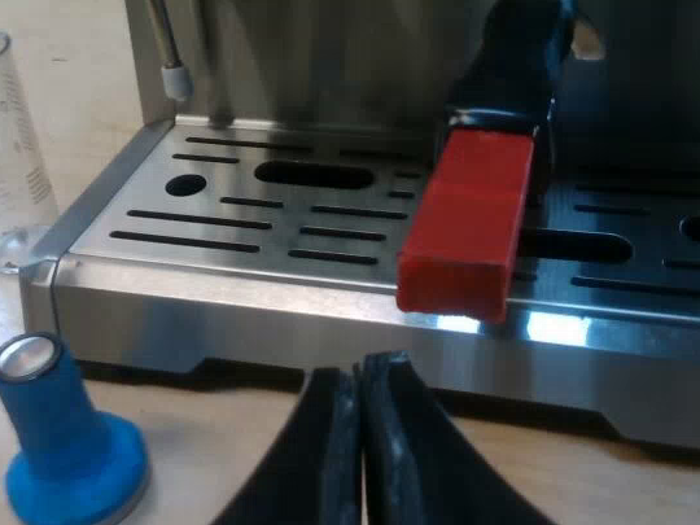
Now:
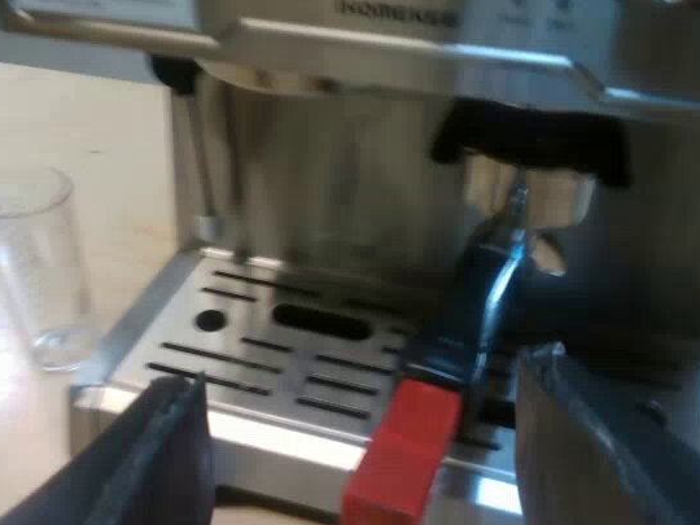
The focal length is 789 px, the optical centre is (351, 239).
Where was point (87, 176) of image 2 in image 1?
[48, 83]
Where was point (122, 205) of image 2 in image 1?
[88, 107]
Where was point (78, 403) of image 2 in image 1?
[36, 282]
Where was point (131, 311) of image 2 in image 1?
[93, 185]
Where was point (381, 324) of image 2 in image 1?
[386, 171]
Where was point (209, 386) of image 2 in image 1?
[186, 249]
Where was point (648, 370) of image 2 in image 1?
out of view
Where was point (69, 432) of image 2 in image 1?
[28, 316]
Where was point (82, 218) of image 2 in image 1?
[43, 123]
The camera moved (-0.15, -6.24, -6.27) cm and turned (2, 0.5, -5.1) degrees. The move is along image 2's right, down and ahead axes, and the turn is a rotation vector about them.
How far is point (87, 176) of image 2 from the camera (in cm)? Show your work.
Same point in image 1: (48, 83)
Lens distortion: small
Corrected for the turn = (48, 83) rotated by (-2, -0.5, 5.1) degrees = (56, 84)
Shift in y = 84 - 176 = -92 px
Pixels from centre = 84 - 239 = -155 px
Depth = (focal length · move down - pixels from centre · move ahead) / shift = (789 · (-6.24) - (-155) · (-6.27)) / (-92) = (-4923.36 - 971.85) / (-92) = -5895.21 / (-92) = 64.1 cm
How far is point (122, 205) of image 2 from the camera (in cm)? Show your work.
Same point in image 1: (88, 107)
Lens distortion: small
Corrected for the turn = (88, 107) rotated by (-2, -0.5, 5.1) degrees = (93, 112)
Shift in y = 112 - 205 = -93 px
Pixels from centre = 112 - 239 = -127 px
Depth = (focal length · move down - pixels from centre · move ahead) / shift = (789 · (-6.24) - (-127) · (-6.27)) / (-93) = (-4923.36 - 796.29) / (-93) = -5719.65 / (-93) = 61.5 cm
